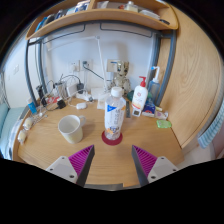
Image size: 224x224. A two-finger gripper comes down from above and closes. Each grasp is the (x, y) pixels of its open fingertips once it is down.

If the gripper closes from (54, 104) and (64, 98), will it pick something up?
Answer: No

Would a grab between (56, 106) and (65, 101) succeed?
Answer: Yes

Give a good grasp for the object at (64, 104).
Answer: [[55, 106], [66, 100]]

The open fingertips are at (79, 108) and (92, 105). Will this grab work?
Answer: No

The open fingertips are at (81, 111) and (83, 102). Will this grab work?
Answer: Yes

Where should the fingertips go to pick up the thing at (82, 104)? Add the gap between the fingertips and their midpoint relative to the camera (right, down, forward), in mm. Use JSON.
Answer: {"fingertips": [[75, 107], [87, 104]], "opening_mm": 75, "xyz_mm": [-177, -32, 479]}

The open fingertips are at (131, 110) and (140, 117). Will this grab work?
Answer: No

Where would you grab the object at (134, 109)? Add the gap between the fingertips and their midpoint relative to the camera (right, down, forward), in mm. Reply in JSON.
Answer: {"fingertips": [[130, 111], [142, 116]], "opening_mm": 69, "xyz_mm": [125, 12, 449]}

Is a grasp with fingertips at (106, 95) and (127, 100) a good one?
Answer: Yes

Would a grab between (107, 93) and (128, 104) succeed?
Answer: Yes

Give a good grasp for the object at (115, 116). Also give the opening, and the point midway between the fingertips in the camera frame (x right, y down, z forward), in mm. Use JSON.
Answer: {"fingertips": [[102, 104], [125, 95]], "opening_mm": 84, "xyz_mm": [7, -33, 240]}

